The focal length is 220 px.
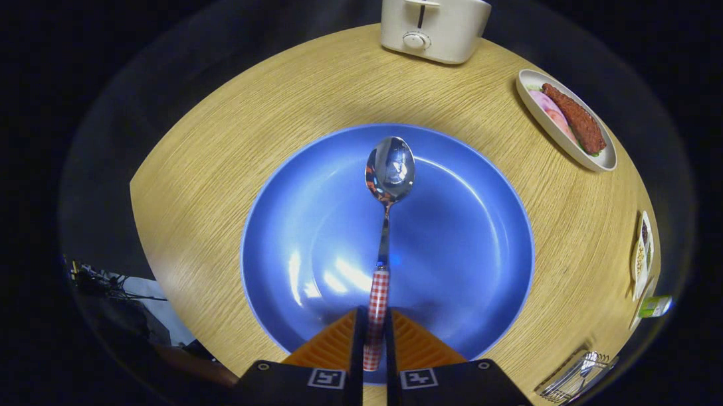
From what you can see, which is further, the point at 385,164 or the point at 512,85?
the point at 512,85

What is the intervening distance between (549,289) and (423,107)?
0.834 ft

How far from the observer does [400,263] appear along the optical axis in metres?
0.147

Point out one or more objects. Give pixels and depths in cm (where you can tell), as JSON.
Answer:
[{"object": "spoon", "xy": [389, 178], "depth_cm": 14.9}, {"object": "plate", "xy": [291, 243], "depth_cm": 15.5}, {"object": "wire cutlery holder", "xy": [575, 378]}, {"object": "table", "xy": [224, 150], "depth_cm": 20.8}]

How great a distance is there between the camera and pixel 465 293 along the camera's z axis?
0.439 feet

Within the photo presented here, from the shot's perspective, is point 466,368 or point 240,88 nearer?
point 466,368

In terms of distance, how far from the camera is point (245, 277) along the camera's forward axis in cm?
12.5

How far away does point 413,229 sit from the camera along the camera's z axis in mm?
154

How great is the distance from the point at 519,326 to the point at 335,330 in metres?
0.168

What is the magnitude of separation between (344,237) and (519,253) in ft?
0.435

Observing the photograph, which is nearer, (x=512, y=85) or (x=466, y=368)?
(x=466, y=368)

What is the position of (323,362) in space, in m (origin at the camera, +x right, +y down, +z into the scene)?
(-0.019, 0.082, 0.072)

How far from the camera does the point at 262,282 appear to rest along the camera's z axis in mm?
135

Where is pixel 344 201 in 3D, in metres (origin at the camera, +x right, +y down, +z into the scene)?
(-0.013, -0.002, 0.164)

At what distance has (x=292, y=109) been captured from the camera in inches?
8.59

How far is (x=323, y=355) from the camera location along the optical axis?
7.9cm

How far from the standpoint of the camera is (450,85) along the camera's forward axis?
22.2 centimetres

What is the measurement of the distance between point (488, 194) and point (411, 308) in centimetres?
11.7
